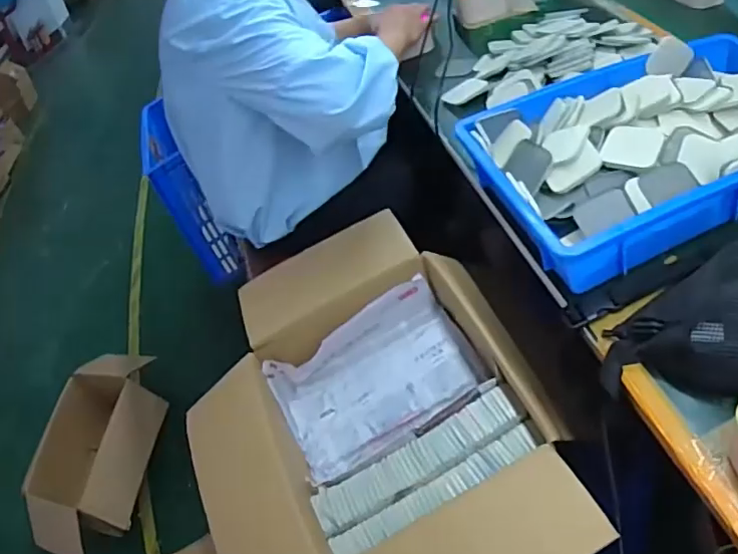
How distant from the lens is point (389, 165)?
1173 mm

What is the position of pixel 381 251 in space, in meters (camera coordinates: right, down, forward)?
(0.019, -0.038, 0.959)

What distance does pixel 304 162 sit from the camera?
1024 millimetres

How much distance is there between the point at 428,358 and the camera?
36.67 inches

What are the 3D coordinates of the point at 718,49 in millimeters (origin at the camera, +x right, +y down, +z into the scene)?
(458, -350, 740)

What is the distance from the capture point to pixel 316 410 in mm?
931

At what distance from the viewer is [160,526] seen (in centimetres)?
147.3

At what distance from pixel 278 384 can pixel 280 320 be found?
0.10m

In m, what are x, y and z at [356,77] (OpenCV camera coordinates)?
(-0.034, -0.268, 0.818)

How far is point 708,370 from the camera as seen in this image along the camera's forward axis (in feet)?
1.51

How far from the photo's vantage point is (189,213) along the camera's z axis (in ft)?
4.73

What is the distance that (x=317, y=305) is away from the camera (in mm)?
937

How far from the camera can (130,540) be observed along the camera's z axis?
1.43 meters
